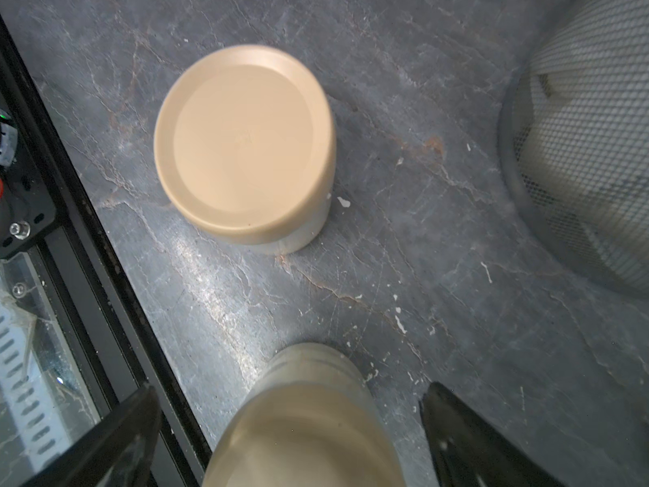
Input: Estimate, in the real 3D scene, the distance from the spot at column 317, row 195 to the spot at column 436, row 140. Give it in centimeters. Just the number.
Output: 15.9
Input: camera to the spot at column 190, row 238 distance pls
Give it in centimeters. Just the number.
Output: 22.1
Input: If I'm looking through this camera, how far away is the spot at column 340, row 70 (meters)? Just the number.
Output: 0.238
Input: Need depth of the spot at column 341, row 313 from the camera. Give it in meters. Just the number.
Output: 0.217
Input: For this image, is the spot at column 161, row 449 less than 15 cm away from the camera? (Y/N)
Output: N.
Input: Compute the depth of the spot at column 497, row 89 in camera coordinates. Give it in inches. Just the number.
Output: 9.3
